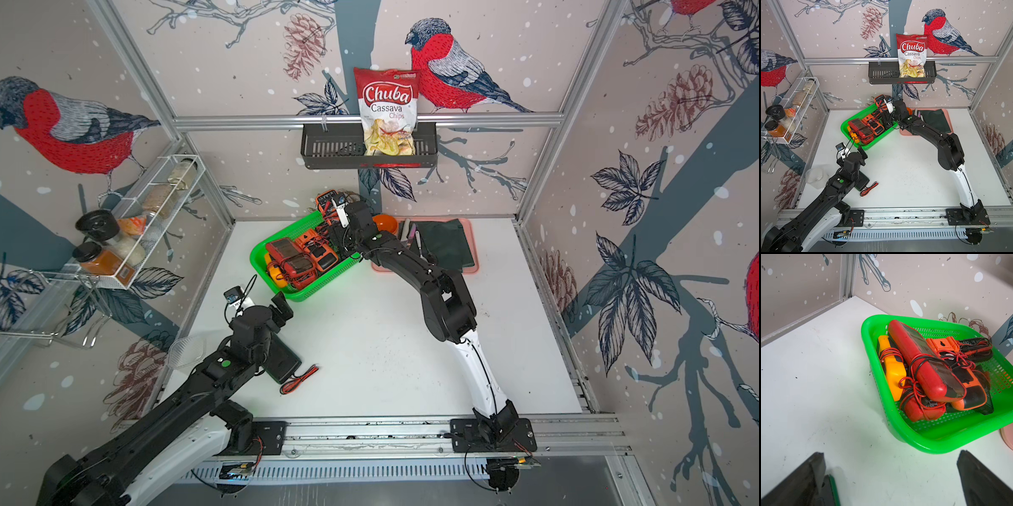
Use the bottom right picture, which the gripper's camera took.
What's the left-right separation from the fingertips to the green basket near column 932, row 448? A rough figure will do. 2 in to the right to line up with the green basket near column 932, row 448.
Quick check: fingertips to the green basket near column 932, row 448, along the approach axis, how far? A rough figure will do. 2 in or so.
